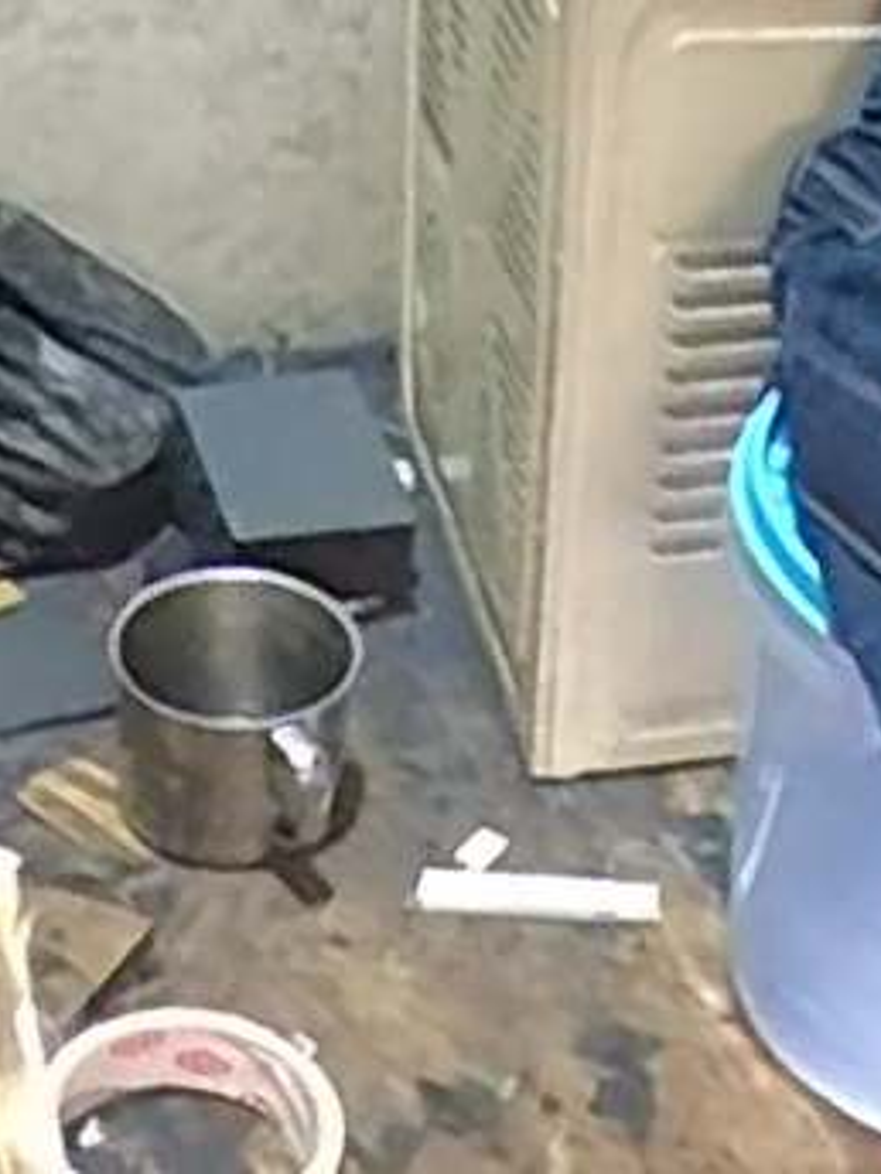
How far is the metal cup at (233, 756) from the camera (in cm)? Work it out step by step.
Edges: (233, 565), (233, 869)
True span ≈ 10.6 cm
Apparent span = 869 - 565 = 304 px
Focal length ≈ 2220 px
Depth = focal length · true span / apparent span = 2220 · 10.6 / 304 = 77.4 cm
